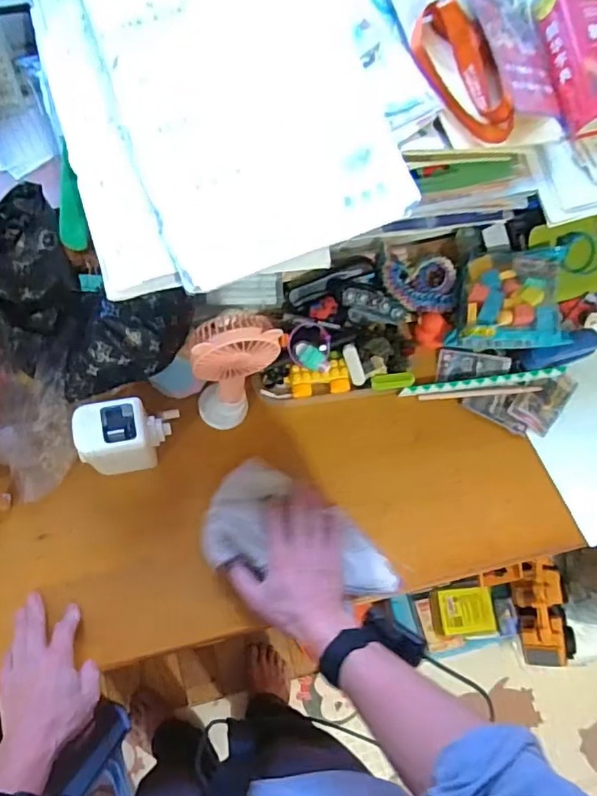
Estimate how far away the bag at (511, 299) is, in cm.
69.8
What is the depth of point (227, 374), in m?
0.575
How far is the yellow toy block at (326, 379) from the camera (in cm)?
69.8
